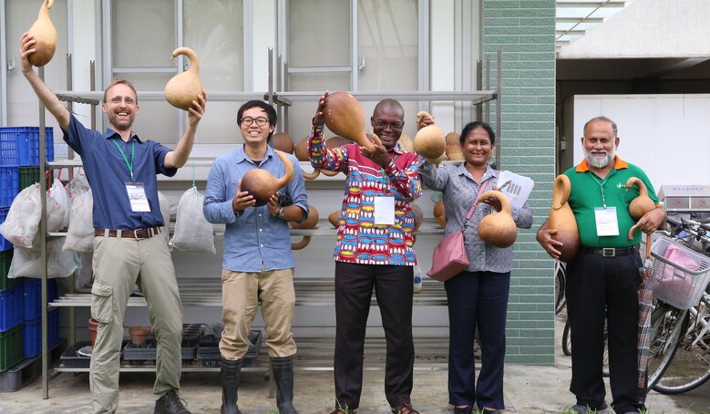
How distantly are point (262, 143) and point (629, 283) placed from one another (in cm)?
205

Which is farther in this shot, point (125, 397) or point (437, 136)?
point (125, 397)

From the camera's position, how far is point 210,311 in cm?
531

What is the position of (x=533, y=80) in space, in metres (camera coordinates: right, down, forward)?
(1.24, -0.88, 5.07)

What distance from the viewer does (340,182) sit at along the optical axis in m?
5.32

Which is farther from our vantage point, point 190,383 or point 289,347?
point 190,383

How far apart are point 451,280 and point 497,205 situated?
1.55 feet

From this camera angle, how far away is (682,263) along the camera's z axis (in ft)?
13.3

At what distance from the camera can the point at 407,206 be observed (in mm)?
3756

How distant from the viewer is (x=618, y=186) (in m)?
3.81

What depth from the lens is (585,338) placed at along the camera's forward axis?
392 centimetres

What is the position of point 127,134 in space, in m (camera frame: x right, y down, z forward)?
(-1.18, -0.37, 3.75)

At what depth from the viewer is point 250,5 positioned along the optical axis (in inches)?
211

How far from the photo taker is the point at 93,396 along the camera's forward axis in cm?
364

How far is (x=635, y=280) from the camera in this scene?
3827 millimetres

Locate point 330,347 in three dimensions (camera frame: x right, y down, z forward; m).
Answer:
(-0.17, 0.98, 5.06)

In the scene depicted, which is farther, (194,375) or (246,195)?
(194,375)

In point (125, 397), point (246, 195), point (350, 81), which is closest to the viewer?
point (246, 195)

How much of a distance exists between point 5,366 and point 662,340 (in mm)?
4012

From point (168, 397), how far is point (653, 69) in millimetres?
7885

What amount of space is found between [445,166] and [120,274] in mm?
1775

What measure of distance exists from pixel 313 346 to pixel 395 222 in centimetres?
173

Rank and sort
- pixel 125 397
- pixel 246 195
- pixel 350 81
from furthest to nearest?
pixel 350 81
pixel 125 397
pixel 246 195
